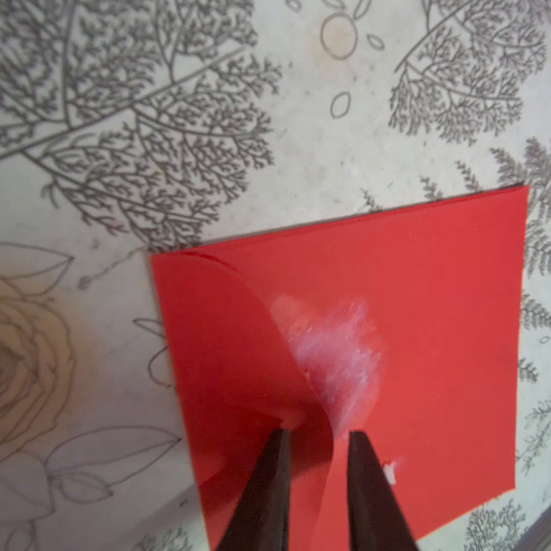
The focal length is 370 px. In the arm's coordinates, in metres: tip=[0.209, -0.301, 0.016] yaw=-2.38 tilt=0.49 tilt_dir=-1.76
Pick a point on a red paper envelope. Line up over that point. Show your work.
Red paper envelope: at (338, 327)
Where the gripper would land: (321, 431)
Gap right in the picture ≈ 0.005 m
Gap up in the picture ≈ 0.027 m
Picture right, in the arm's axes = (cos(yaw), sin(yaw)) = (cos(-2.38), sin(-2.38)) = (-0.724, -0.690)
Picture up, in the arm's axes = (-sin(yaw), cos(yaw)) = (0.690, -0.724)
Move = gap right × picture right + gap up × picture up = 0.005 × (-0.724, -0.690) + 0.027 × (0.690, -0.724) = (0.015, -0.023) m
Target = tip + move = (0.209, -0.301) + (0.015, -0.023) = (0.224, -0.324) m
Length of the move = √(0.015² + (-0.023)²) = 0.027 m
Lined up before the move (within 0.02 m)? 0.027 ≥ 0.02, so no
